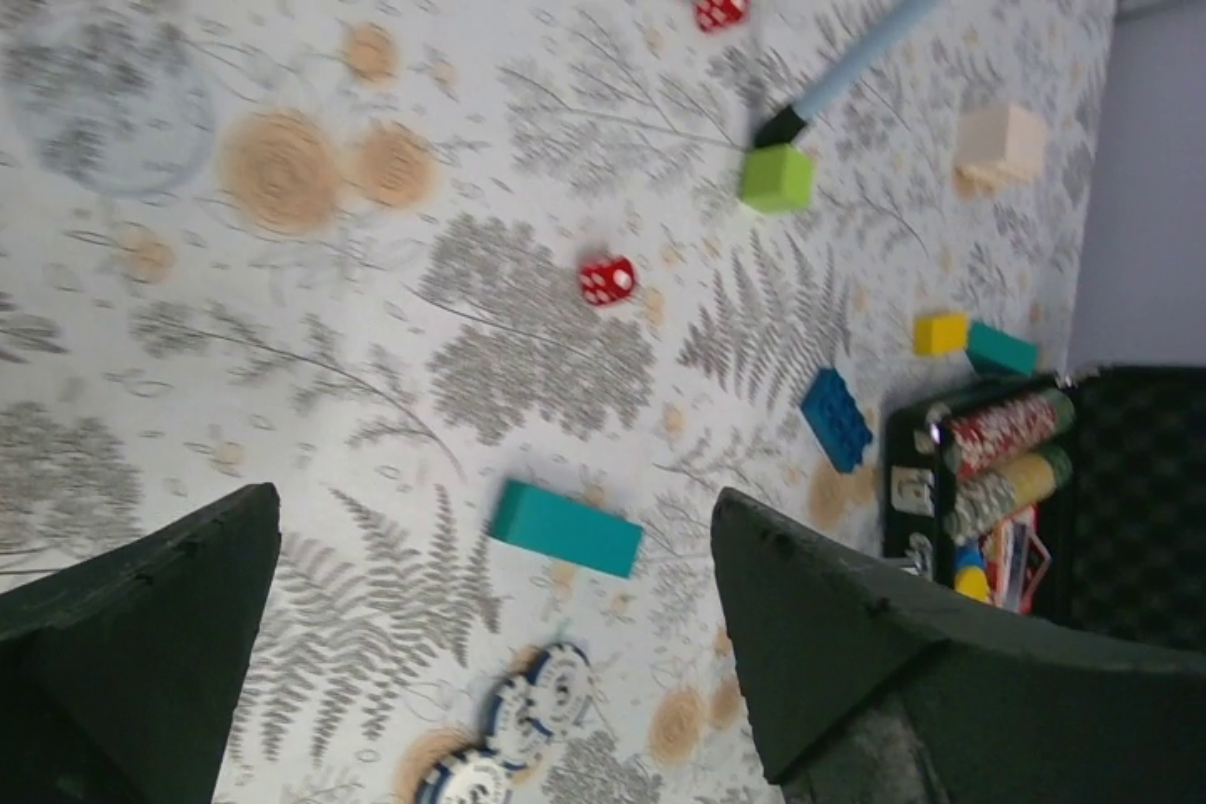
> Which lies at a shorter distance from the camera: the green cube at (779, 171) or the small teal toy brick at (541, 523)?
the small teal toy brick
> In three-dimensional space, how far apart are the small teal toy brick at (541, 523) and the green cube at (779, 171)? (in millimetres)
211mm
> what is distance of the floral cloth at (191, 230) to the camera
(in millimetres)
222mm
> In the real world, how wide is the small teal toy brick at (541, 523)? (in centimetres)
2.5cm
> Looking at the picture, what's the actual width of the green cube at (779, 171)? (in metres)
0.034m
